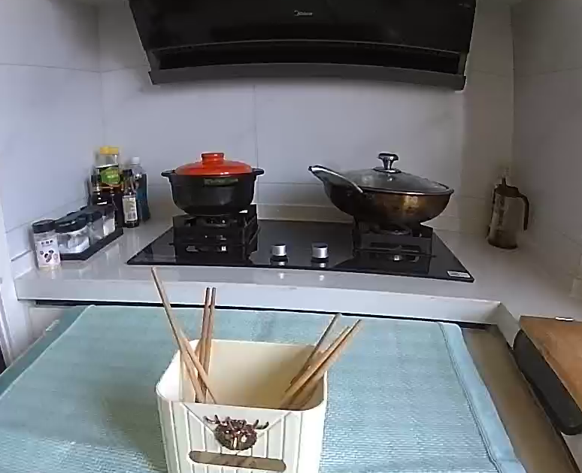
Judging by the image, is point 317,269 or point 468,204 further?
point 468,204

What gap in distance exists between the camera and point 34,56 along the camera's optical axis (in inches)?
38.41

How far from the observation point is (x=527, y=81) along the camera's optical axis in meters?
1.169

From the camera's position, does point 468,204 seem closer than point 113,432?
No

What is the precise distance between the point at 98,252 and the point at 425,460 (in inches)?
35.67

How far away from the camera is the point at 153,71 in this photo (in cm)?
125.5

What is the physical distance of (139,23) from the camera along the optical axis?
1.130 metres

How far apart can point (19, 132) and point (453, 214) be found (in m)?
1.221

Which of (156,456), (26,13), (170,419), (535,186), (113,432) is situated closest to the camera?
(170,419)

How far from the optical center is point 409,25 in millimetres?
1113

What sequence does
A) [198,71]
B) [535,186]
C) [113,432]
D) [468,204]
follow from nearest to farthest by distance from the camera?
1. [113,432]
2. [535,186]
3. [198,71]
4. [468,204]

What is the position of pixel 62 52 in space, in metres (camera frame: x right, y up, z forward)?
(-0.593, 0.553, 1.112)

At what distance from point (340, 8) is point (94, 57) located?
74.4 cm

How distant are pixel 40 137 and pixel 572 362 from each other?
1204 mm

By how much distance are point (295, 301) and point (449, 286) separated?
12.38 inches

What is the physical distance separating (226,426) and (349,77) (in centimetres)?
108.6

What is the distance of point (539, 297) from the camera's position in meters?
0.872

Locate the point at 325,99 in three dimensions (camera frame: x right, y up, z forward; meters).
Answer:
(0.113, 0.412, 1.343)

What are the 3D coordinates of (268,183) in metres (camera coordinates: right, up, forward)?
(-0.064, 0.162, 1.416)

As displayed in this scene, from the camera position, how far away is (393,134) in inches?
53.22

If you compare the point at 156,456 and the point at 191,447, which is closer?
the point at 191,447

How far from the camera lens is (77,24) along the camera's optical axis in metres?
1.172

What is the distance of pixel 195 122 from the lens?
1381 millimetres
